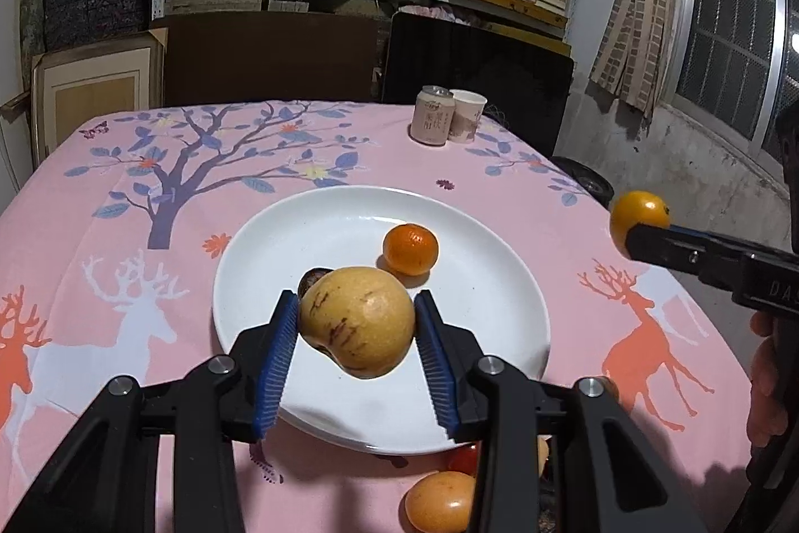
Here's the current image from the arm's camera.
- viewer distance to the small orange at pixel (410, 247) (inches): 10.6
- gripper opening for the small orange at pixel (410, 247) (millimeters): 46
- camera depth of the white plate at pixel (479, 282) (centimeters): 29.5
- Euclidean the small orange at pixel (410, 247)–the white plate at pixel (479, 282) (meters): 0.081
